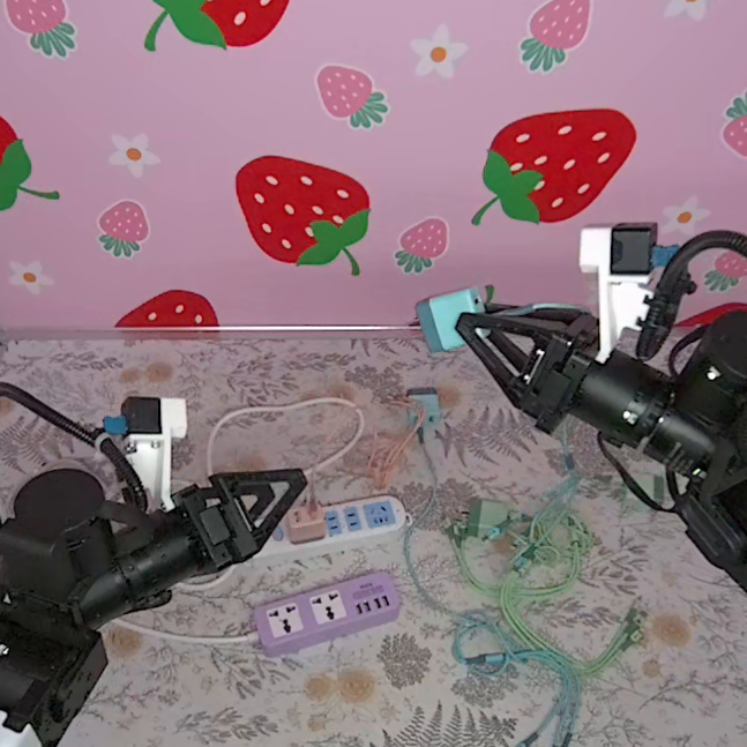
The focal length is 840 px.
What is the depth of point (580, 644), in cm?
93.3
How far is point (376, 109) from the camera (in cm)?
101.7
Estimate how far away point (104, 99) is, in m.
0.999
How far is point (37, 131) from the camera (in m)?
1.027
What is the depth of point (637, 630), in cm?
94.3
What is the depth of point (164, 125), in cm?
103.0
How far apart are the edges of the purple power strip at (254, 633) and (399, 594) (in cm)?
16.6
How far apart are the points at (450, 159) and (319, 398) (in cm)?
36.0
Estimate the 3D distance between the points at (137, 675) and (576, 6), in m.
0.873
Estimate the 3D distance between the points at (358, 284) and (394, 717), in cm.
60.7
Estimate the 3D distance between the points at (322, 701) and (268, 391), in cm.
44.1
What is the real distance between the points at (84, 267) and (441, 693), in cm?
74.9
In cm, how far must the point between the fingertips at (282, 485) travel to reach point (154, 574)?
13.6
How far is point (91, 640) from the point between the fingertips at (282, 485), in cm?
20.4
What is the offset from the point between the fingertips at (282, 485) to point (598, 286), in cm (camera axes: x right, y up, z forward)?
22.2, 14.5, -13.5
